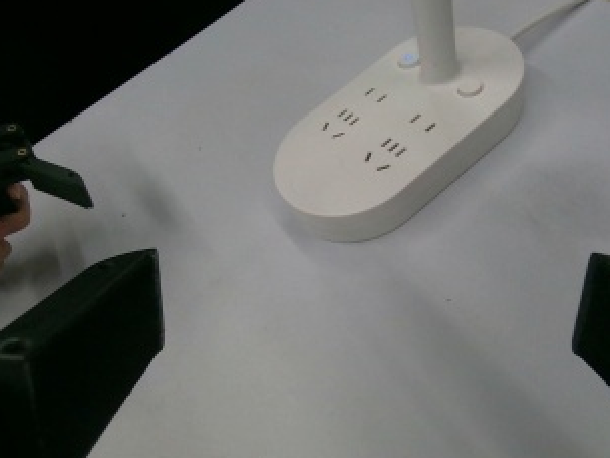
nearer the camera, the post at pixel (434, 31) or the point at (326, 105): the post at pixel (434, 31)
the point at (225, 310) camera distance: 27.2 centimetres
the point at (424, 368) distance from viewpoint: 21.1 centimetres
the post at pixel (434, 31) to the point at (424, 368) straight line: 18.5 centimetres
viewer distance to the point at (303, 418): 22.0 centimetres
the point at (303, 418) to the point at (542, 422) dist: 11.0 centimetres
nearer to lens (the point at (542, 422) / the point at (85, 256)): the point at (542, 422)
